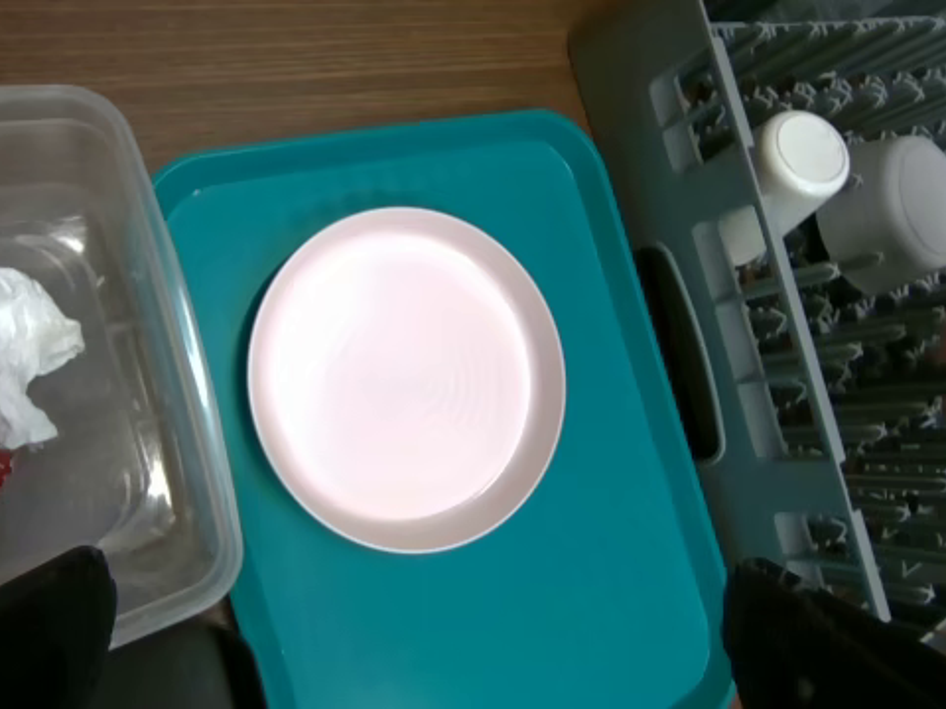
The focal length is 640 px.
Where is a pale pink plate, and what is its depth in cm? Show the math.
Location: (408, 357)
Endpoints: (406, 209), (406, 552)
Apparent size = 552 - 209 = 343 px
True size ~ 18.5 cm
Depth = focal length * true size / apparent size = 640 * 18.5 / 343 = 34.5 cm
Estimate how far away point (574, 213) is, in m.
0.431
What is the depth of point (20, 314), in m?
0.259
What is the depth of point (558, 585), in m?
0.388
